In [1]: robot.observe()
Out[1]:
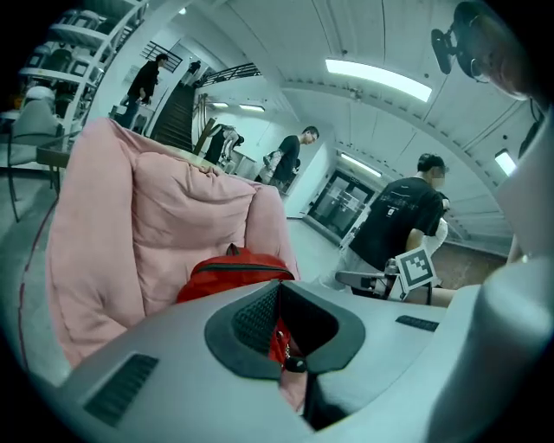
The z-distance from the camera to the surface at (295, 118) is 3.07 meters.
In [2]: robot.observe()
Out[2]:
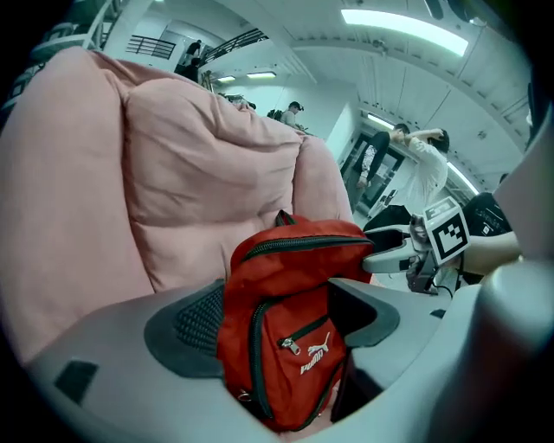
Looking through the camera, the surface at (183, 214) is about 0.16 meters away.
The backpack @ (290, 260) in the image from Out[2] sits 0.16 meters from the camera.
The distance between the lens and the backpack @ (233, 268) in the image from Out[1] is 0.27 meters.
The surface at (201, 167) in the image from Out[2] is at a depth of 0.15 meters.
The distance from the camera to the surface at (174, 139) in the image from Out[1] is 2.81 meters.
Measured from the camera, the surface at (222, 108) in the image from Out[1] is 4.54 meters away.
